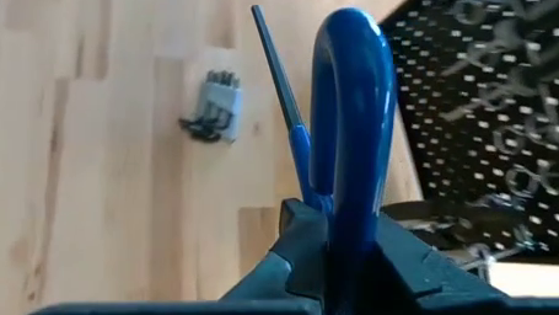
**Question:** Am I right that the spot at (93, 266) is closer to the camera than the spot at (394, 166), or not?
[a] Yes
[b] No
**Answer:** a

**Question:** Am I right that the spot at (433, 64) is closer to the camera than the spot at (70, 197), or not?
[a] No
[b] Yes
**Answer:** a

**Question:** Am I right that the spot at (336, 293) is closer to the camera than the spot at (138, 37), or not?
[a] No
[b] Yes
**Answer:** b

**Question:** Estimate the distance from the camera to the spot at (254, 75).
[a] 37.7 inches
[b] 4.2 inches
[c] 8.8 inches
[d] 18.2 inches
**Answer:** d

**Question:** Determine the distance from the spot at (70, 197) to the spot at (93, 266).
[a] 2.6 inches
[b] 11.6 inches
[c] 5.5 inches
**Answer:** a

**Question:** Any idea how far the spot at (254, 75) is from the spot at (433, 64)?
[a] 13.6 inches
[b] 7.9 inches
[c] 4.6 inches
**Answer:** b

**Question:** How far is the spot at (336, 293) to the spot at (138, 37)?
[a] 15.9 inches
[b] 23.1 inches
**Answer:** a

